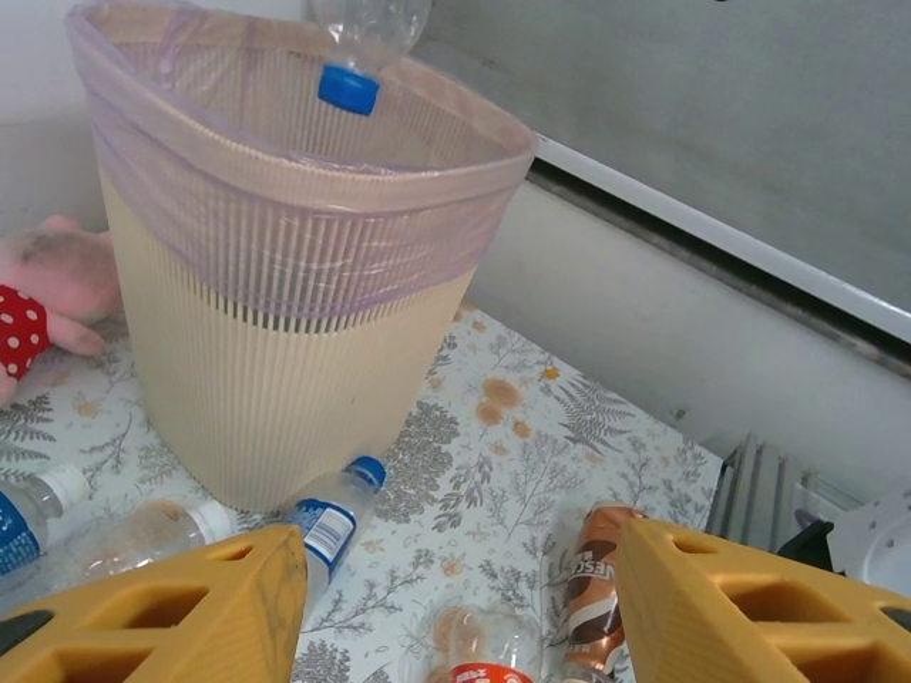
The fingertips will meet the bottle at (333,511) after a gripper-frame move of 3.4 inches left, 8.2 inches down and 9.3 inches forward.
